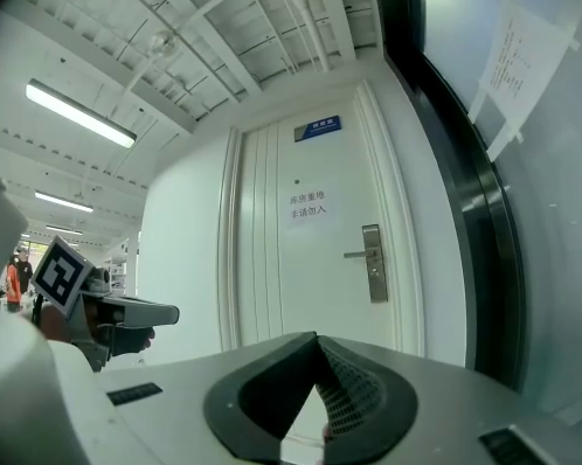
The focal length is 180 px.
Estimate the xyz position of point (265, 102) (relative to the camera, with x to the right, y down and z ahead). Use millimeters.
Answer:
(-222, -1000, 1222)

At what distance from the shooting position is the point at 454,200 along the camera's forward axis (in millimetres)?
508

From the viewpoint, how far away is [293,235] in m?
0.89

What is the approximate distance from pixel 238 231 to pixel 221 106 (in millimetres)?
1388

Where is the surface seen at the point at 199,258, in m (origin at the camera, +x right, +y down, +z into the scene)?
(-0.608, 0.163, 1.121)

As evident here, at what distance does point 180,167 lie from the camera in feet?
5.20

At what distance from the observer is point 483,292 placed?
36.5 cm

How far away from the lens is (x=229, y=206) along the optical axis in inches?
43.14

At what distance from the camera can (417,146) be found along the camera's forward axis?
654 millimetres

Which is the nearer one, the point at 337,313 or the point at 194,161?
the point at 337,313

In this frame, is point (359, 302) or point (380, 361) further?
point (359, 302)

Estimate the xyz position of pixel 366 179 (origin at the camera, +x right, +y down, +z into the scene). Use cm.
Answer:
(35.0, -26.0, 77.5)

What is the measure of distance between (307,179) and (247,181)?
0.43 metres

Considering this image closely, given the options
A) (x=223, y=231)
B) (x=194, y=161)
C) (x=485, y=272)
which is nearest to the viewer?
(x=485, y=272)

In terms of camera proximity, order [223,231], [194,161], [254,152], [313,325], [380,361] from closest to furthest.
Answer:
[380,361]
[313,325]
[223,231]
[254,152]
[194,161]

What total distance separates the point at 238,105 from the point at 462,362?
87.16 inches

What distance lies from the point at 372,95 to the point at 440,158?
22.08 inches

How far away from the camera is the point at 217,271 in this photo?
3.288 ft

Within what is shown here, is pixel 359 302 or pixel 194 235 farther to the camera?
pixel 194 235

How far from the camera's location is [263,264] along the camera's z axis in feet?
3.06

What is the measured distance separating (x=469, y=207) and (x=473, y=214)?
0.03 meters

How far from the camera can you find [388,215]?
2.156 ft

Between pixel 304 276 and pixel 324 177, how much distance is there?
510 millimetres
